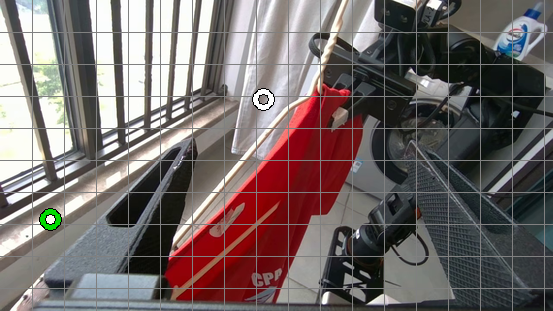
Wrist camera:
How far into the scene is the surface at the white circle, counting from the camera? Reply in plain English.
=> The distance between the camera and the surface at the white circle comes out to 100.2 cm.
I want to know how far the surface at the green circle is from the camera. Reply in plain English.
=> Along the camera's viewing axis, the surface at the green circle is 79.4 cm out.
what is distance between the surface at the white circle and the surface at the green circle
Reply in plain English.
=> The 3D distance between the surface at the white circle and the surface at the green circle comes to 74.2 cm.
